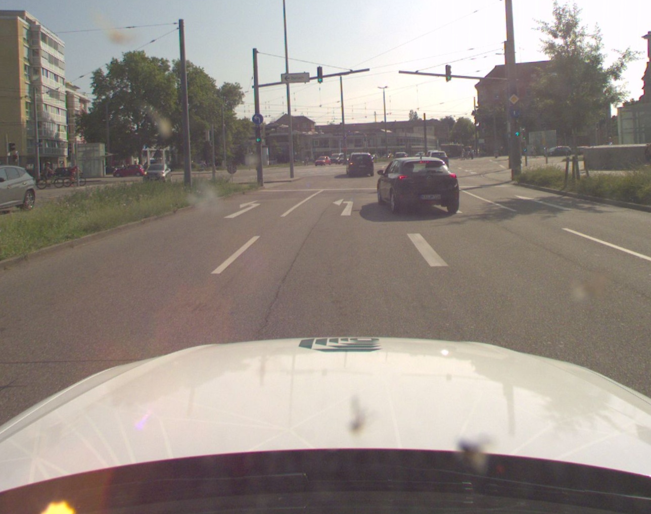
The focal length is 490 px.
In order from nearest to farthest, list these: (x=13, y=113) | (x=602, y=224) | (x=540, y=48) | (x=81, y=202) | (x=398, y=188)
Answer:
(x=602, y=224)
(x=398, y=188)
(x=81, y=202)
(x=540, y=48)
(x=13, y=113)

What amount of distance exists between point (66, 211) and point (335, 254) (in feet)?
24.8

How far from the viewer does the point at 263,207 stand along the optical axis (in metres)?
15.0

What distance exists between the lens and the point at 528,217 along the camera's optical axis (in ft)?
37.2

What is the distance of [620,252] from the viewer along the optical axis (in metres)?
7.35

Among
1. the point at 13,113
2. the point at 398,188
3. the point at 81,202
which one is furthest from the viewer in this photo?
the point at 13,113

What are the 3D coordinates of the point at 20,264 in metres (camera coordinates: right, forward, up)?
(-4.46, 7.41, -0.08)

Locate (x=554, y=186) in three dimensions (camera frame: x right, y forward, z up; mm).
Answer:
(9068, 19254, 2761)

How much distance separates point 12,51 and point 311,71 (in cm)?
6198

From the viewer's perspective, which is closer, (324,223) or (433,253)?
(433,253)

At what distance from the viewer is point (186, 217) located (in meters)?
12.8

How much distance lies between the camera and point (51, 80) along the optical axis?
7519cm

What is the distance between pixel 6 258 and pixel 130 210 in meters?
3.99

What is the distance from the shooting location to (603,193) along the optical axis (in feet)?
48.0

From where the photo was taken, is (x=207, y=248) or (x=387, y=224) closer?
(x=207, y=248)

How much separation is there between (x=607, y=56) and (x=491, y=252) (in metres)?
13.4

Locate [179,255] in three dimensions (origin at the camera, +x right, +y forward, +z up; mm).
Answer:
(-2271, 7768, 49)

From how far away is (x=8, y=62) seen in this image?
65061mm

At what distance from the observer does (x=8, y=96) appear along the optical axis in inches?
2594

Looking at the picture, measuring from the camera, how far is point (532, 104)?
19.1 meters

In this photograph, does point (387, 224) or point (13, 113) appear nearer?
point (387, 224)

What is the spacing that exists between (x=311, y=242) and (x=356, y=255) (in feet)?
4.71

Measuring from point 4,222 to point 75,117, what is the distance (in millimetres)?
72888
